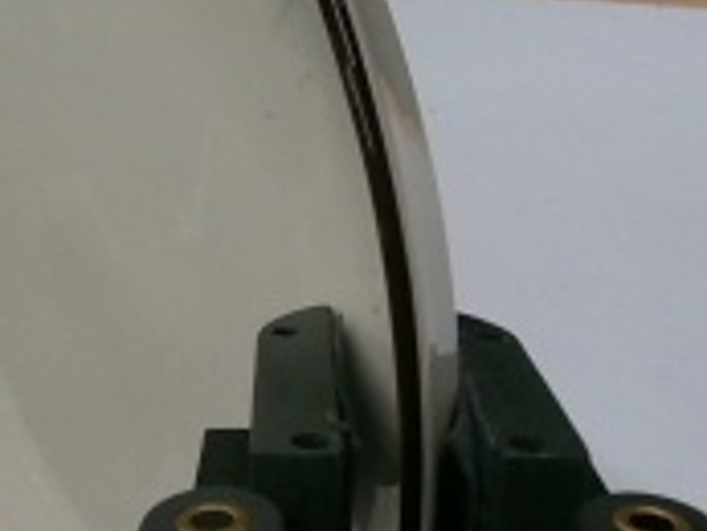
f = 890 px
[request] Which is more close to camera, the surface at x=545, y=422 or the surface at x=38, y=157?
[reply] The surface at x=545, y=422
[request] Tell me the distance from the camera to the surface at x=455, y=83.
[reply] 473 mm
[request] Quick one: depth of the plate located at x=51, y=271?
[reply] 168 mm
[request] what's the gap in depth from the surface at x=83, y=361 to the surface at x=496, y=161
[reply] 232 mm
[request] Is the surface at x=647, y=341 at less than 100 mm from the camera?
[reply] No
